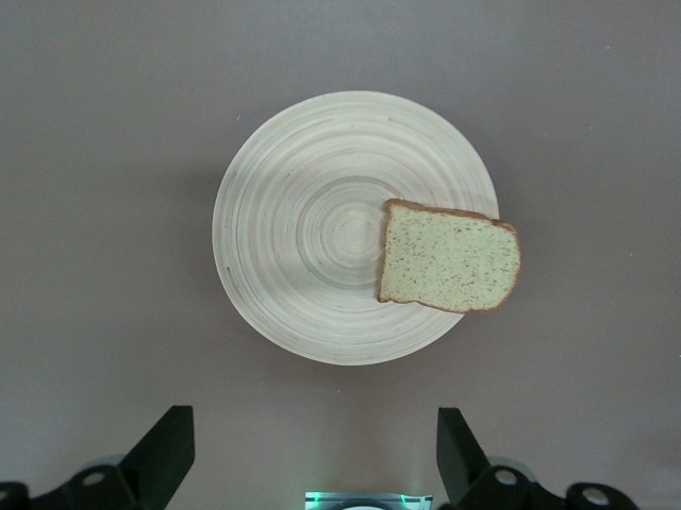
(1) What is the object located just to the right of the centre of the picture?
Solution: A slice of bread
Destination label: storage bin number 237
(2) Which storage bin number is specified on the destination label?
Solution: The specified storage bin number is 237.
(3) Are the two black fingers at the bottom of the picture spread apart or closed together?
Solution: The two black fingers are spread apart.
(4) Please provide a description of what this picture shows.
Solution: The picture shows a slice of bread lying partly over the right edge of a round, pale plate on a grey surface, with two black gripper fingers visible at the bottom.
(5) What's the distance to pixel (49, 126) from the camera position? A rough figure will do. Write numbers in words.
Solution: Four hundred eleven millimetres
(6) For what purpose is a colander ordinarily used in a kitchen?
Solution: A colander is ordinarily used to drain liquid from food, such as cooked pasta or washed vegetables.
